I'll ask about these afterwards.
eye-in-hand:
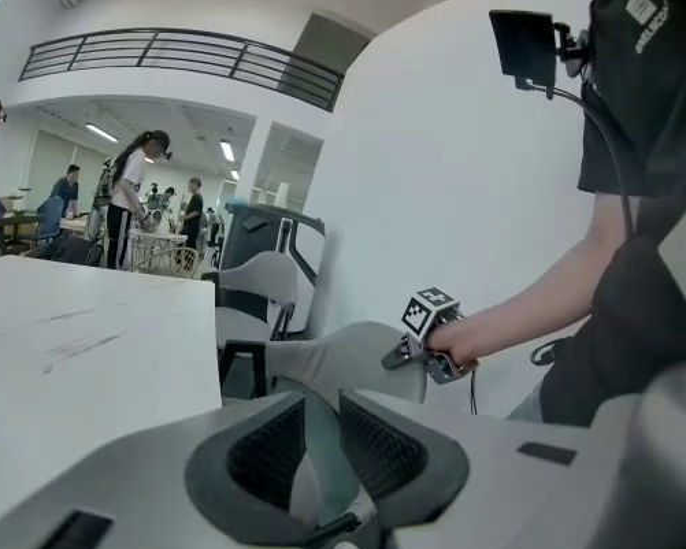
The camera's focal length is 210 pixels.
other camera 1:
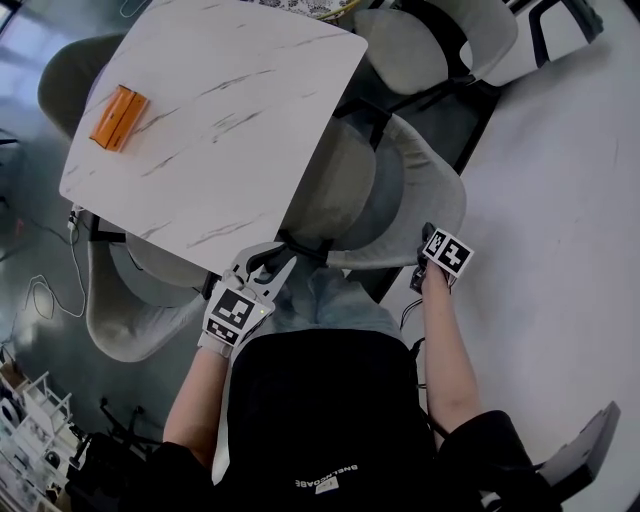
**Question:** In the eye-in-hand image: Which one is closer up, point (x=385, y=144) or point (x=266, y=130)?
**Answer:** Point (x=385, y=144)

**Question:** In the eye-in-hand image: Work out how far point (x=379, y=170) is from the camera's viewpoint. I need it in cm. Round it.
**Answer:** Around 128cm

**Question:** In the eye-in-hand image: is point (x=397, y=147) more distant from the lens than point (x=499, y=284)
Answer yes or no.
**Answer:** Yes

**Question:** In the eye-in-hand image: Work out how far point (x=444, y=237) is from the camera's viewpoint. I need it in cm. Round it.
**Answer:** Around 78cm

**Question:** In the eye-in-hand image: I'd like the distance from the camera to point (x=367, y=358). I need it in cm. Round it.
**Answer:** Around 49cm

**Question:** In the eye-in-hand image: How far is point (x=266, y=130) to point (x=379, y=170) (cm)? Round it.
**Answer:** Around 207cm

